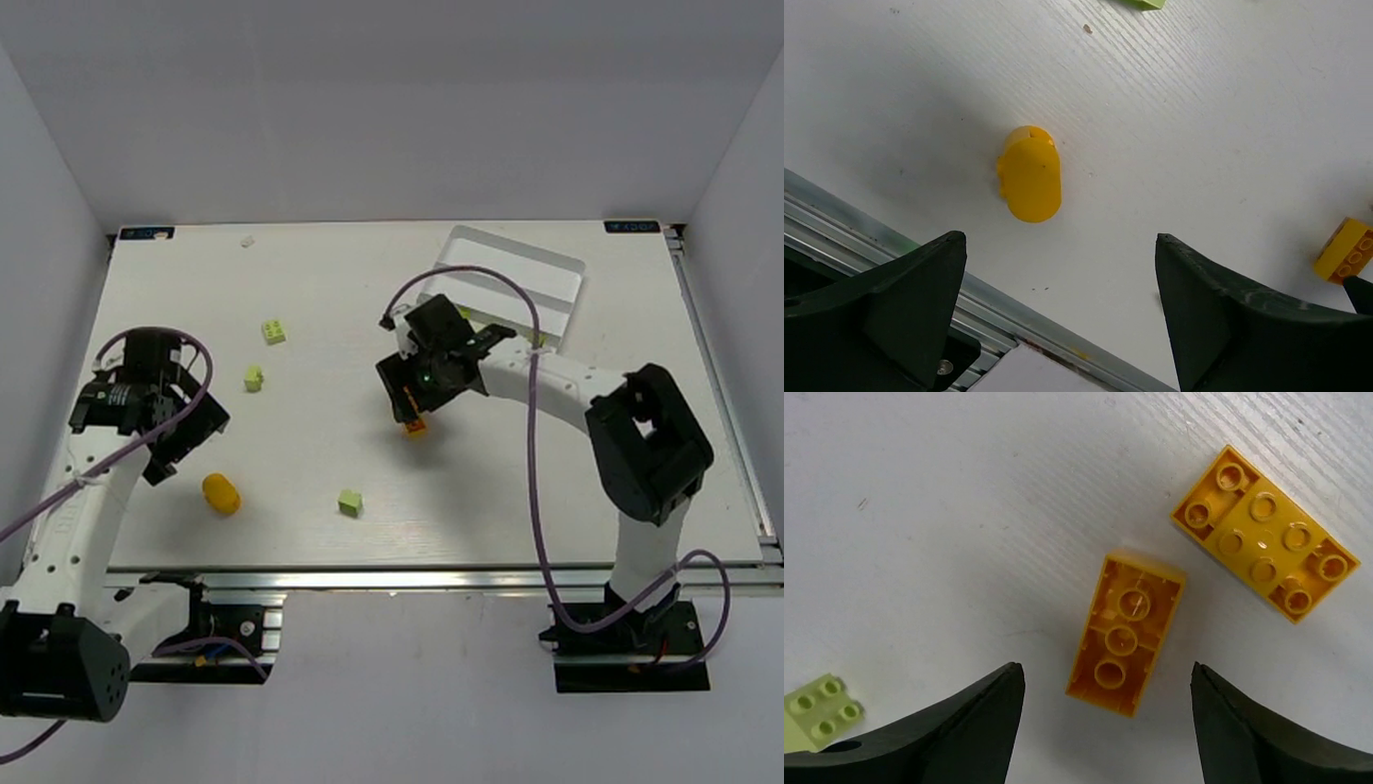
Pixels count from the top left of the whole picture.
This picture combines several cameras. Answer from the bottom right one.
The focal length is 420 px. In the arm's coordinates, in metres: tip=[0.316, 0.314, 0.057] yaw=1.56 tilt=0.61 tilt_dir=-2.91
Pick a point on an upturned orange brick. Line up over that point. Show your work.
Upturned orange brick: at (1128, 633)
Spot straight below the gripper: (1116, 655)
Gap right in the image: about 0.004 m
Gap up in the image: about 0.008 m
Image right, in the arm's axes = (cos(yaw), sin(yaw)) = (cos(1.56), sin(1.56)) = (0.011, 1.000)
Image up, in the arm's axes = (-sin(yaw), cos(yaw)) = (-1.000, 0.011)
Move = gap right * image right + gap up * image up = 0.004 * (0.011, 1.000) + 0.008 * (-1.000, 0.011) = (-0.008, 0.004) m
Goal = tip + move = (0.316, 0.314) + (-0.008, 0.004) = (0.308, 0.318) m
Distance to move = sqrt((-0.008)^2 + 0.004^2) = 0.009 m
Lined up already (within 0.02 m)? 0.009 < 0.02, so yes
